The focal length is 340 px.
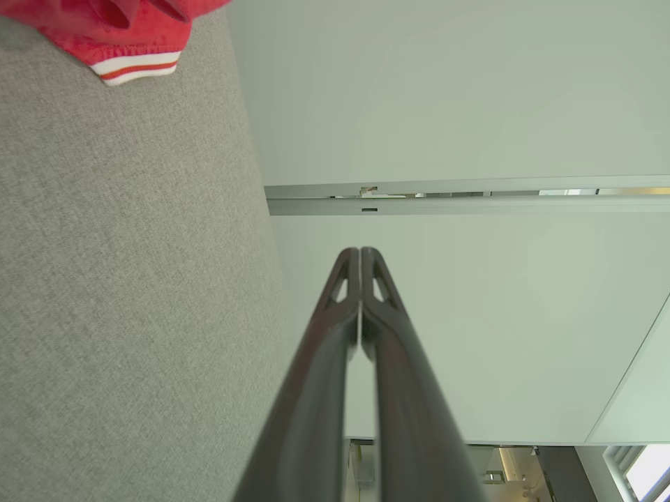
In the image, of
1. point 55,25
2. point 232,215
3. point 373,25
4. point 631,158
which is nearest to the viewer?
point 55,25

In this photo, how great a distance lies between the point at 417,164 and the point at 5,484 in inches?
27.03

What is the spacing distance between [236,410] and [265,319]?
0.363 ft

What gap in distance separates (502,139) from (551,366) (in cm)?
68.5

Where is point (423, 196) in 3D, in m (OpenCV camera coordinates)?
(0.196, -0.119, 0.726)

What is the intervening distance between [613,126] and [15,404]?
2.822 feet

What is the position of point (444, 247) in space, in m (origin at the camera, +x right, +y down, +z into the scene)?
(0.259, -0.010, 0.781)

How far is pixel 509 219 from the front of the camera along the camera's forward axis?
72.3 cm

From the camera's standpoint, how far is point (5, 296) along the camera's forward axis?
139mm

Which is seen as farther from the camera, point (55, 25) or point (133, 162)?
point (133, 162)

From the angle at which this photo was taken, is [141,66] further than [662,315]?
No

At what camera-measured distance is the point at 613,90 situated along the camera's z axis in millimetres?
566

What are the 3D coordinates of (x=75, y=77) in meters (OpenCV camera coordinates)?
(-0.129, -0.087, 0.166)

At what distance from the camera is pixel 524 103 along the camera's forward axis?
0.598 m

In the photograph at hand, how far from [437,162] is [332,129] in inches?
8.83

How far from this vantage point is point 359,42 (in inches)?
22.77

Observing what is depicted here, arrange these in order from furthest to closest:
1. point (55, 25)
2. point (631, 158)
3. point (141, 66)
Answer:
point (631, 158) → point (141, 66) → point (55, 25)

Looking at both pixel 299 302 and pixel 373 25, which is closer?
pixel 373 25

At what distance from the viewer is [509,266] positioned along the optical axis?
0.786 meters

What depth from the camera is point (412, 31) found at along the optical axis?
55.9 cm

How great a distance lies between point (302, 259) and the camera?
2.792 feet

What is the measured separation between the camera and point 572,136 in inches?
24.31

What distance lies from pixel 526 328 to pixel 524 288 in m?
0.137
